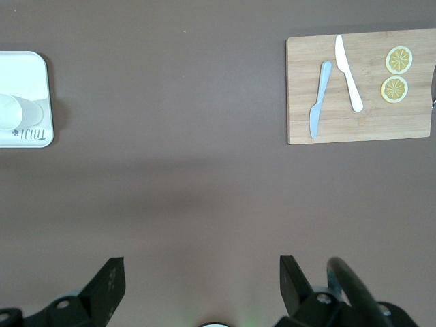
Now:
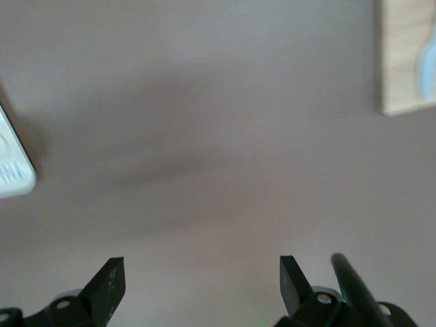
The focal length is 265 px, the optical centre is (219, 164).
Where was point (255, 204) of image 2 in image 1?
[197, 191]
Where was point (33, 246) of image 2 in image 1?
[31, 191]
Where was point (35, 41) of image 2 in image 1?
[84, 56]
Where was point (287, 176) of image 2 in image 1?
[221, 174]
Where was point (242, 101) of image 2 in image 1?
[199, 117]
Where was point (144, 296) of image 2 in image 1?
[100, 253]
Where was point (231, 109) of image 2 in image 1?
[191, 120]
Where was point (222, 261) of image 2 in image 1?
[165, 234]
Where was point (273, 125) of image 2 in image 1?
[216, 136]
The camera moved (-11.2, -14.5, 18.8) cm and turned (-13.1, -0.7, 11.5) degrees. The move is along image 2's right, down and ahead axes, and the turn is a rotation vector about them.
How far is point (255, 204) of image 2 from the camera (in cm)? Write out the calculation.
In image 1: (197, 191)
Lens distortion: small
Without the rotation = (197, 191) rotated by (13.1, 0.7, -11.5) degrees = (200, 134)
Parallax in y = 134 - 204 = -70 px
Pixels from centre = 134 - 164 = -30 px
Depth = (focal length * move down - pixels from centre * move ahead) / parallax = (265 * (-14.5) - (-30) * 18.8) / (-70) = (-3842.5 - (-564)) / (-70) = -3278.5 / (-70) = 46.8 cm
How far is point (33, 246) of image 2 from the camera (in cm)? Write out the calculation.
In image 1: (31, 191)
Lens distortion: small
Without the rotation = (31, 191) rotated by (13.1, 0.7, -11.5) degrees = (41, 167)
Parallax in y = 167 - 246 = -79 px
Pixels from centre = 167 - 164 = 3 px
Depth = (focal length * move down - pixels from centre * move ahead) / parallax = (265 * (-14.5) - 3 * 18.8) / (-79) = (-3842.5 - 56.4) / (-79) = -3898.9 / (-79) = 49.4 cm
